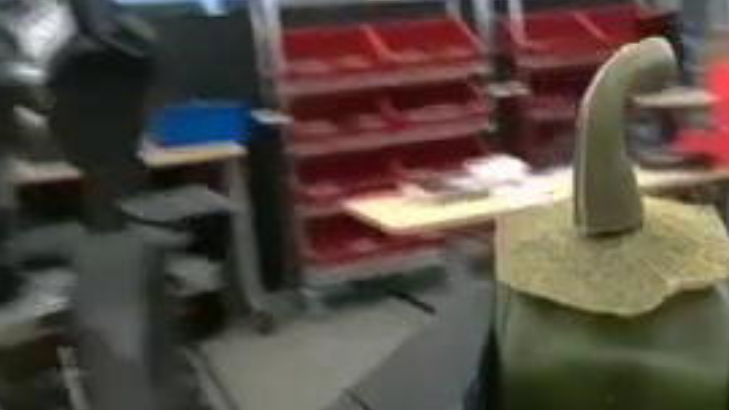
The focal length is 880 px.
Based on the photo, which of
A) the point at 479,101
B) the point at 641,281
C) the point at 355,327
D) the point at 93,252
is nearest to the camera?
the point at 641,281

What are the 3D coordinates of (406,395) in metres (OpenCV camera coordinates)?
(0.004, 0.016, 0.075)

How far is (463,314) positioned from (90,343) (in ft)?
0.65

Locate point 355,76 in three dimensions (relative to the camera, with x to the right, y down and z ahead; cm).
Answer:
(-3.0, -61.5, 421.9)

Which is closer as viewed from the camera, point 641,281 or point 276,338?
point 641,281

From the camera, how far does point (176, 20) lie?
14.064 ft

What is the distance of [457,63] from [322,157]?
825mm

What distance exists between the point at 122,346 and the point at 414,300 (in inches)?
157.01

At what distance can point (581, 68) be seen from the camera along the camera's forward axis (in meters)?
4.47

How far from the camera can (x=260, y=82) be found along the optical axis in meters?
4.26

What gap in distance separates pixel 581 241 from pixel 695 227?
0.01m

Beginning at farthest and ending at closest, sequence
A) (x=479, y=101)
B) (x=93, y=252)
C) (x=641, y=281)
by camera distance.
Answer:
(x=479, y=101), (x=93, y=252), (x=641, y=281)

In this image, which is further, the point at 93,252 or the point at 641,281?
the point at 93,252

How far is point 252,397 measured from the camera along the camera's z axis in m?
3.37

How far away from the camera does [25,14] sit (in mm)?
528

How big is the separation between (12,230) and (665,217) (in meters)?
0.25

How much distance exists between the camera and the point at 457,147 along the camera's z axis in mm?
4345

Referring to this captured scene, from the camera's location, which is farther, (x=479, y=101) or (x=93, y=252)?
(x=479, y=101)

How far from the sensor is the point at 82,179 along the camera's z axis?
25.00 inches

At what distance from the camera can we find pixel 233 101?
13.965 feet

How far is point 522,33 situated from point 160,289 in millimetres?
4360

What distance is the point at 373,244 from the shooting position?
13.990 feet

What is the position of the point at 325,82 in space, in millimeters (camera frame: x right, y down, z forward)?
(-168, -583, 4196)
